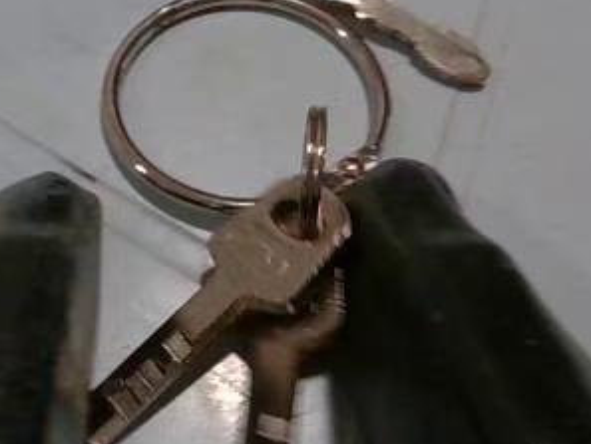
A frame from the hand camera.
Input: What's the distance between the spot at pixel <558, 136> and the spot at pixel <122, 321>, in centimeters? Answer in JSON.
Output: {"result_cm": 6.9}
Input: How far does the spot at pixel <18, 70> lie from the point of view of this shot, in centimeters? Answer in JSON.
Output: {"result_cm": 11.8}
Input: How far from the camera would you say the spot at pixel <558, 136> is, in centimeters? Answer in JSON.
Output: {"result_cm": 12.6}
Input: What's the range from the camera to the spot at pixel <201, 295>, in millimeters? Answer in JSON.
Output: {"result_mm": 94}
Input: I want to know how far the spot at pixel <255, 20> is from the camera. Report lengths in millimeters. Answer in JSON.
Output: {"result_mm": 128}
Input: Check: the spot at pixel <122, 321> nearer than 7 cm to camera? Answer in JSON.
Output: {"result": false}
